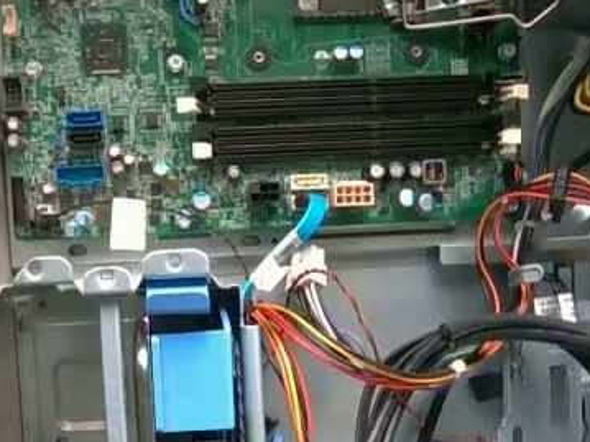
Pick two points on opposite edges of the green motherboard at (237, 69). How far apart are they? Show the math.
Real span ≈ 24.8 cm
Edges: (4, 72), (516, 66)
Apparent span = √((516 - 4)² + (72 - 66)²) = 512 px
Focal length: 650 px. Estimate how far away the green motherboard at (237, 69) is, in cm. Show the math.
Depth = focal length × real span / apparent span = 650 × 24.8 / 512 = 31.5 cm
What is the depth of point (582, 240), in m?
0.265
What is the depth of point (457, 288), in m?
0.335
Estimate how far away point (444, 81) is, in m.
0.309
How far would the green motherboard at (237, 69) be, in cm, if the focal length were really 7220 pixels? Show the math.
Depth = focal length × real span / apparent span = 7220 × 24.8 / 512 = 349.7 cm
